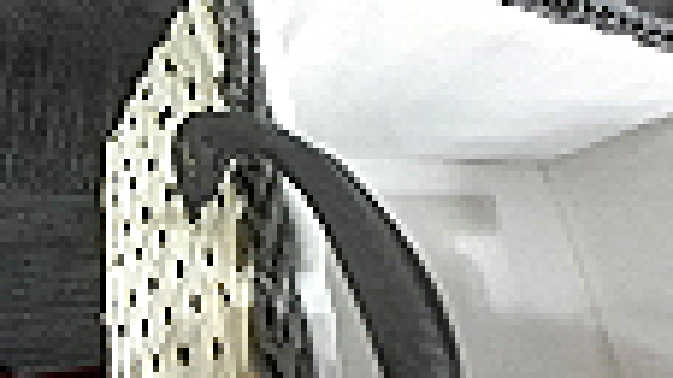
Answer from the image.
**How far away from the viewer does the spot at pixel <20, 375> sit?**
It's about 20.2 in away.

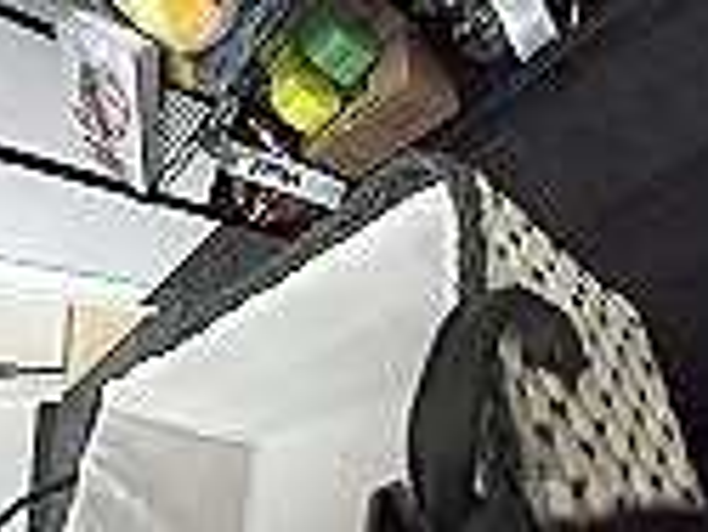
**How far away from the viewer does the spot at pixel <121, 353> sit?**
It's about 92.4 in away.

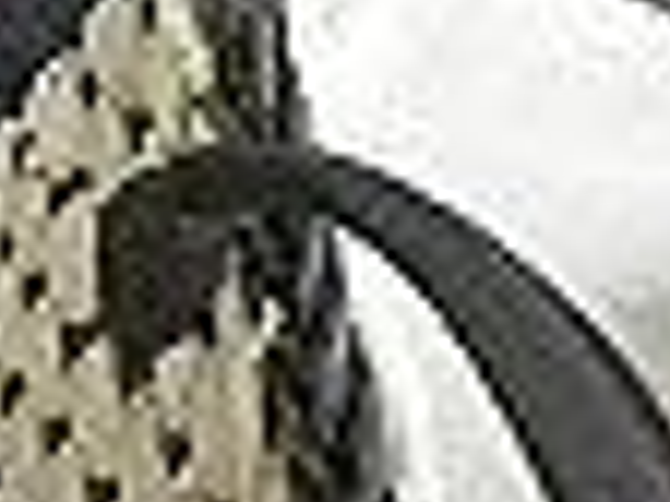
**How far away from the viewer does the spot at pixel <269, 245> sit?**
It's about 6.8 in away.

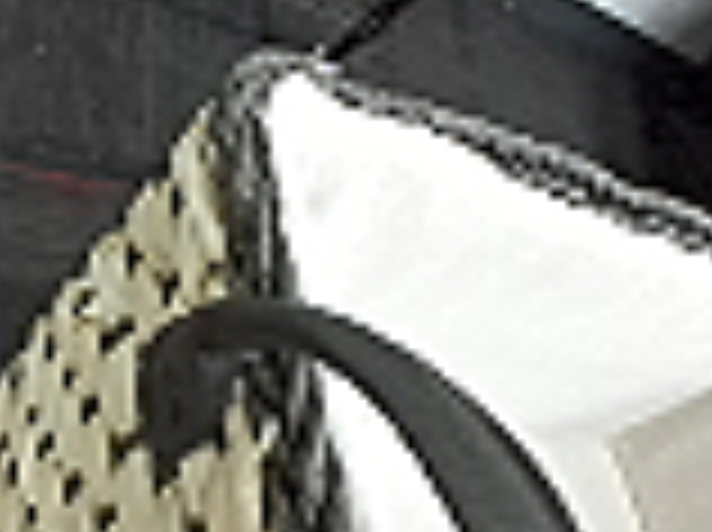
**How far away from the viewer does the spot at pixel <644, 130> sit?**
It's about 80.9 in away.

